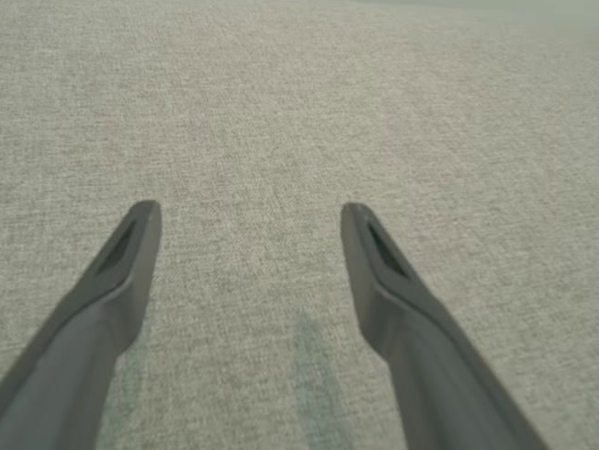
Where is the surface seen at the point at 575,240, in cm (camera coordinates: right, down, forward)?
(10.3, 0.5, 18.4)

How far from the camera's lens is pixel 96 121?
6.39 inches

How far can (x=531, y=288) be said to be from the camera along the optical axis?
0.530ft

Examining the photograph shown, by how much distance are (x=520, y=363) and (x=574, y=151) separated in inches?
5.26

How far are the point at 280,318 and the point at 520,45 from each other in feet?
0.972

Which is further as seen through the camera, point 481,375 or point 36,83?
point 36,83

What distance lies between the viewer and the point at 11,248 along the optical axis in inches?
4.68

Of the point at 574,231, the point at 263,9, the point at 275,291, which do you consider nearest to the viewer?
the point at 275,291

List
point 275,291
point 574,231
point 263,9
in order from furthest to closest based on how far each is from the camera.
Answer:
point 263,9
point 574,231
point 275,291

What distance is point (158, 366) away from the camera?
0.111 meters

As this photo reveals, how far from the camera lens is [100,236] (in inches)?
5.11

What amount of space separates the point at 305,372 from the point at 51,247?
0.264ft

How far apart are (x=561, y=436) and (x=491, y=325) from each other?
0.107 ft

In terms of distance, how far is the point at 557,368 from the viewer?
0.144 m

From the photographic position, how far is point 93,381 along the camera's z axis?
2.74 inches

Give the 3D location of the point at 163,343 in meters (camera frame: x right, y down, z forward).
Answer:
(-0.035, 0.031, 0.115)

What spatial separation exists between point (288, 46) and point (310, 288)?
0.158 meters

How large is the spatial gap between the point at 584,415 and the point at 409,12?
0.298 meters

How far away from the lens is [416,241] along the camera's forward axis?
162 mm

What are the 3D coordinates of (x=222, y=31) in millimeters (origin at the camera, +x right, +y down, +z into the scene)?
(-42, -109, 241)

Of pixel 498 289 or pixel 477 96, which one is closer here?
pixel 498 289

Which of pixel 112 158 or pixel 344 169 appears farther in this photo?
pixel 344 169

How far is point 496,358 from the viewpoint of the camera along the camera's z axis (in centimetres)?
14.0
